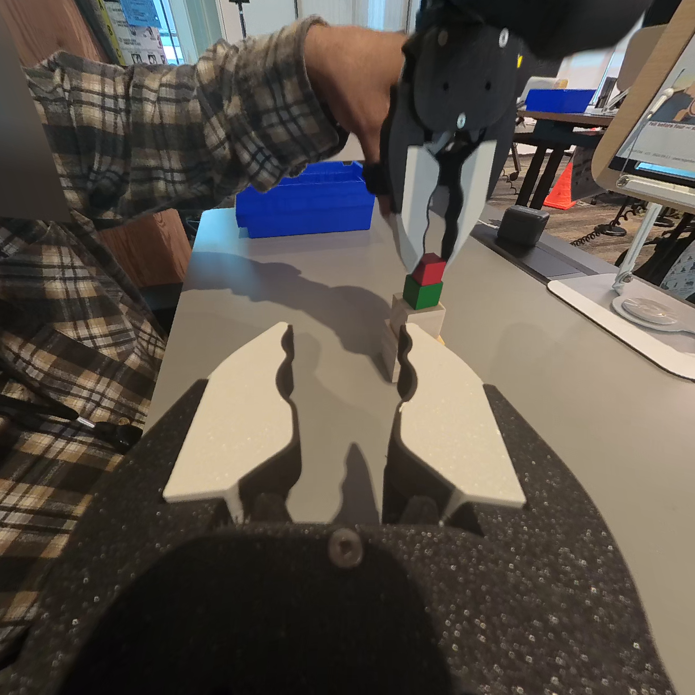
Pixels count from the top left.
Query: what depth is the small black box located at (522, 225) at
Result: Roughly 58.4 centimetres.
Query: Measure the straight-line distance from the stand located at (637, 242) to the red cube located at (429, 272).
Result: That's roughly 39.3 centimetres.
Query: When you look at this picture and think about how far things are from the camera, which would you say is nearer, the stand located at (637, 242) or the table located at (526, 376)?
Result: I'd say the table.
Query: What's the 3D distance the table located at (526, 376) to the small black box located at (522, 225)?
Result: 40.2 centimetres
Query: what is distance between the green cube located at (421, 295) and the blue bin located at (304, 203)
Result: I'd say 43.3 centimetres.
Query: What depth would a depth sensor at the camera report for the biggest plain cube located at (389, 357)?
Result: 32.3 centimetres.
